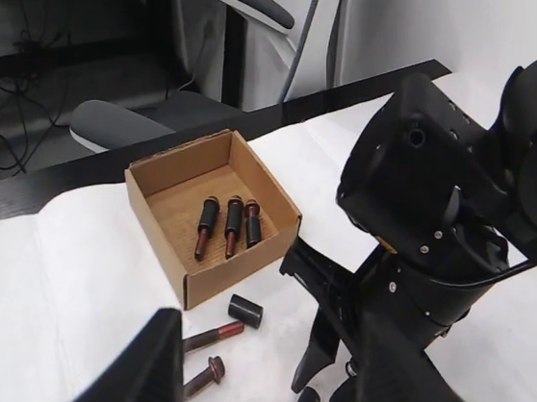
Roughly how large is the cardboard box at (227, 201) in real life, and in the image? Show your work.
Real span ~ 14.4 cm
Opposite edges: (150, 241), (273, 178)
Apparent span = sqrt((273 - 150)**2 + (241 - 178)**2) = 138 px
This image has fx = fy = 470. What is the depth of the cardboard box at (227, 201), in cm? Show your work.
Distance from the camera = focal length * real span / apparent span = 470 * 14.4 / 138 = 49.0 cm
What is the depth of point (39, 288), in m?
0.436
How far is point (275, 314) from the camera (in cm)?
42.7
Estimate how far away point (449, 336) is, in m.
0.431
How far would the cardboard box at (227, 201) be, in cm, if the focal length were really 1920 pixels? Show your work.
Distance from the camera = focal length * real span / apparent span = 1920 * 14.4 / 138 = 200.3 cm
